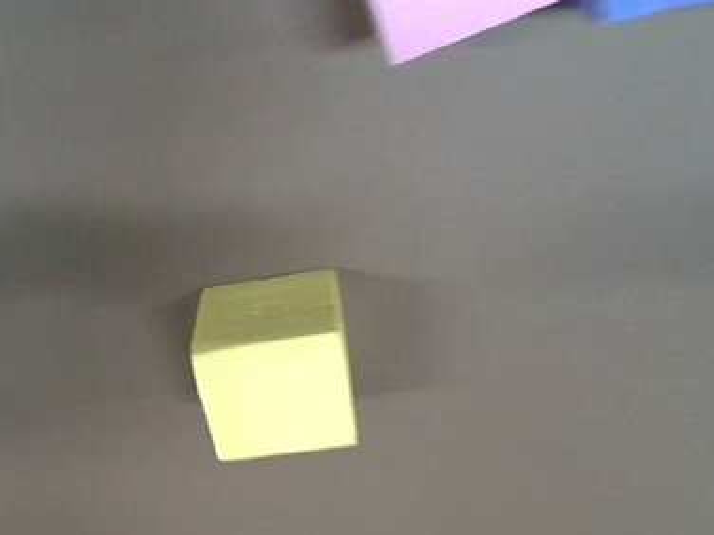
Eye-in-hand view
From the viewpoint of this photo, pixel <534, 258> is 342 mm away.
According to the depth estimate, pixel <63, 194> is 315 mm from the camera.
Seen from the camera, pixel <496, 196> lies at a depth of 328 mm.
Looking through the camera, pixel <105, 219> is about 321 mm away.
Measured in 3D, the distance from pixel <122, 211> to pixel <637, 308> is 239 mm.
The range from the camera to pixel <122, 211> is 320 mm.
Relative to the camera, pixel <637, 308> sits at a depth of 356 mm.
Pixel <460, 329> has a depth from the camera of 356 mm.
